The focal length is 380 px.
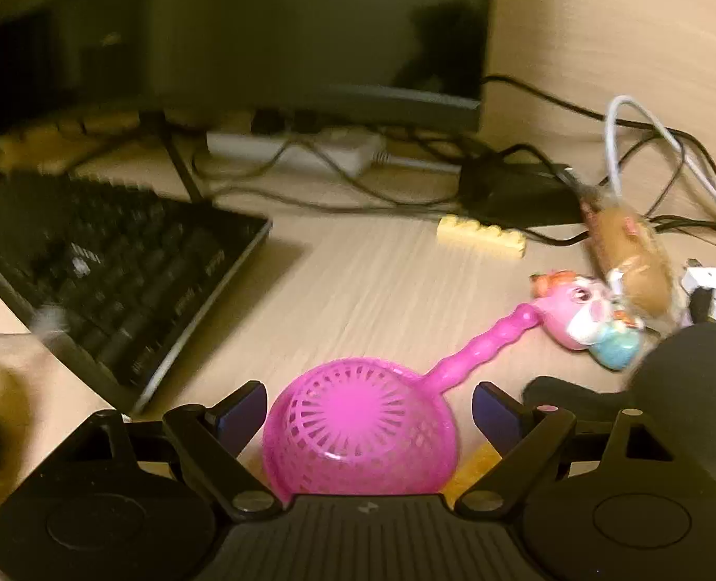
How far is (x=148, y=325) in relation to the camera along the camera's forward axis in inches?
6.72

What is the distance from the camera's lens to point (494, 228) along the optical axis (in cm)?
26.6

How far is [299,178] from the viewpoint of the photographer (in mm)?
347

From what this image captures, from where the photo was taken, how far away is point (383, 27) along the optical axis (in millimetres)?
181

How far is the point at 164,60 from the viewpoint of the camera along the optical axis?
0.230 meters

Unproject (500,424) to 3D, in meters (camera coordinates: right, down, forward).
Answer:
(0.042, 0.039, 0.103)

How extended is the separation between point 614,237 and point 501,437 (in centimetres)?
18.0

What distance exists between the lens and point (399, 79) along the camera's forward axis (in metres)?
0.197

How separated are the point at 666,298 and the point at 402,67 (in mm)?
216

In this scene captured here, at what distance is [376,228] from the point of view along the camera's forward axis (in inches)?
11.27

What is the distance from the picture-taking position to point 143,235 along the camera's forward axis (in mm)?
212

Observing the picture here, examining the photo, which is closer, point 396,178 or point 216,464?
point 216,464

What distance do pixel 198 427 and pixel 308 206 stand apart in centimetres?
25.1

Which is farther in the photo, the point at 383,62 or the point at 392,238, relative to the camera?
the point at 392,238

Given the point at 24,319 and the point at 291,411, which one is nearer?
the point at 291,411

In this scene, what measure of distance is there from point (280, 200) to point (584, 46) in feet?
0.986

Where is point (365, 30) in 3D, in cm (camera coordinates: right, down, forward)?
(0.4, -14.8, 18.5)

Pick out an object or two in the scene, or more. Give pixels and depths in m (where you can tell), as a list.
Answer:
- black plush toy (702, 402)
- black power adapter (519, 194): 0.273 m
- pale yellow building brick (480, 238): 0.267 m
- pink toy strainer (363, 428): 0.118 m
